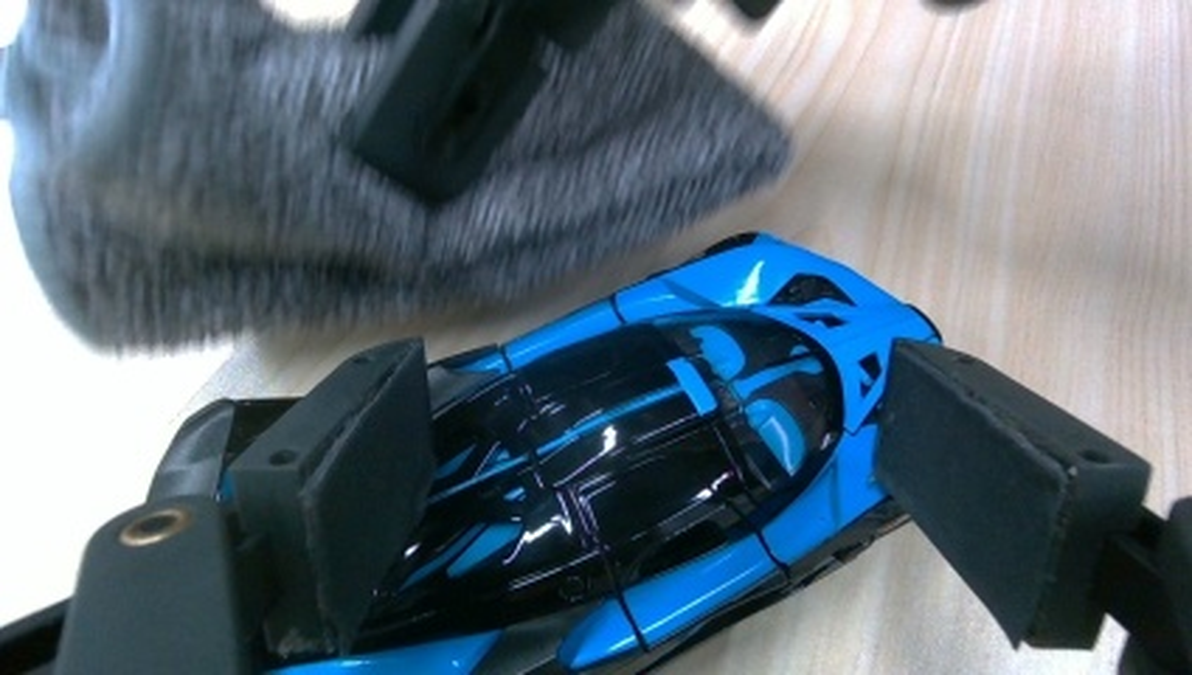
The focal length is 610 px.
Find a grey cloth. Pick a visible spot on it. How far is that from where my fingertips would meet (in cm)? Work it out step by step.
Where the fingertips would meet: pixel (648, 378), depth: about 11.4 cm
Grey cloth: pixel (212, 229), depth: about 10.6 cm
Ahead = object depth - fingertip depth = 10.6 - 11.4 = -0.8 cm
Right of the fingertips: about -7.7 cm
Down from the fingertips: about -2.6 cm
Straight-line distance = sqrt(ahead^2 + right^2 + down^2) = sqrt((-0.8)^2 + (-7.7)^2 + (-2.6)^2) = 8.2 cm
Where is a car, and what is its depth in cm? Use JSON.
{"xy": [656, 490], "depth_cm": 8.8}
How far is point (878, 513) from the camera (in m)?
0.09
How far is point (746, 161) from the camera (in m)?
0.14
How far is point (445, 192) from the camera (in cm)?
11.2
